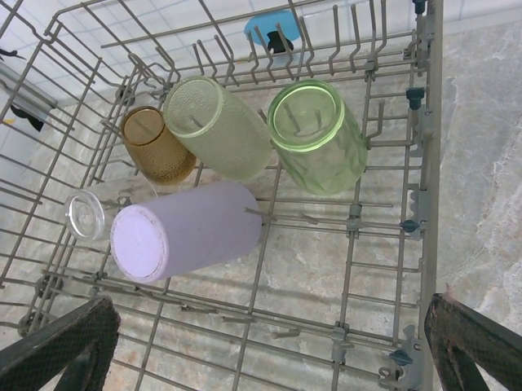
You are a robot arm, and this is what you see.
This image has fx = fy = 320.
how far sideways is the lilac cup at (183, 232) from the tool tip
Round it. Left 7 centimetres
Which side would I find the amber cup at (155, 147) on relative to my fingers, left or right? Left
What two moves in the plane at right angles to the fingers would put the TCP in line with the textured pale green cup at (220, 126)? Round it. Left 4 centimetres, up 1 centimetre
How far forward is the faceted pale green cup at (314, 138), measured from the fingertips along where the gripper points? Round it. 17 centimetres
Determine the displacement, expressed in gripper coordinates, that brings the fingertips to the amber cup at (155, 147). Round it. Left 12 centimetres, down 3 centimetres, forward 26 centimetres
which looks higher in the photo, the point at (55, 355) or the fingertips The fingertips
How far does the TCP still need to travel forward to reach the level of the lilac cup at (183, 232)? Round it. 14 centimetres
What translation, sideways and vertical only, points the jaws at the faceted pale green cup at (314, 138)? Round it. Right 3 centimetres, up 0 centimetres
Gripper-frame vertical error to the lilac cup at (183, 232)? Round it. Down 6 centimetres
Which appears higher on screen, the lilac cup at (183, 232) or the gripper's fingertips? The lilac cup at (183, 232)
